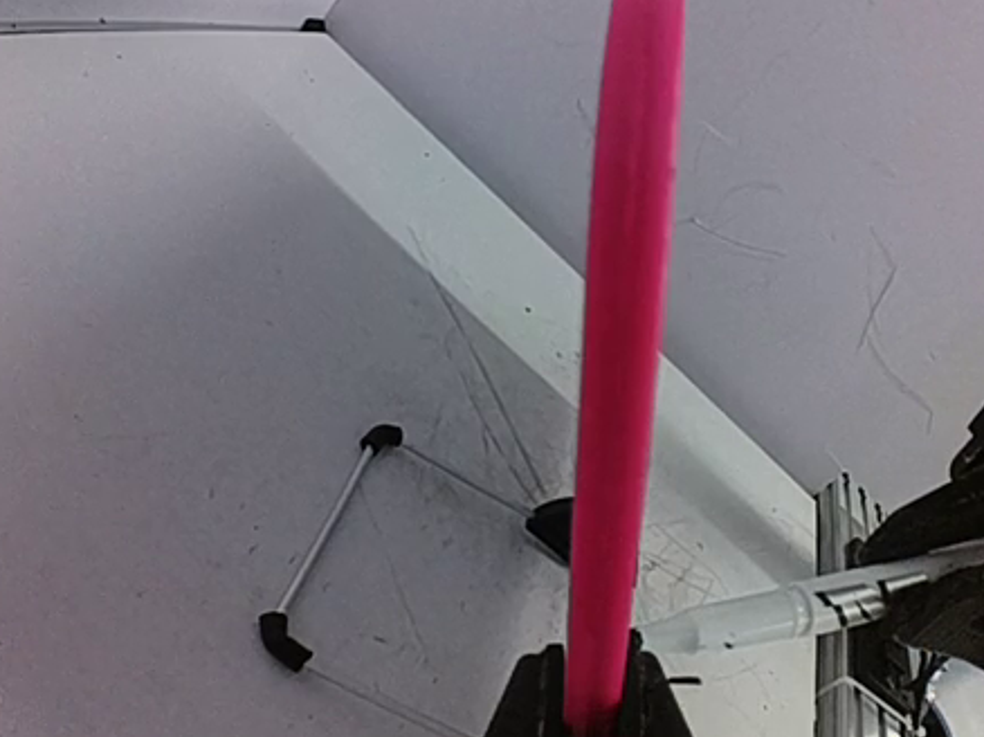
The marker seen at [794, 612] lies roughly 36mm from the fingertips.
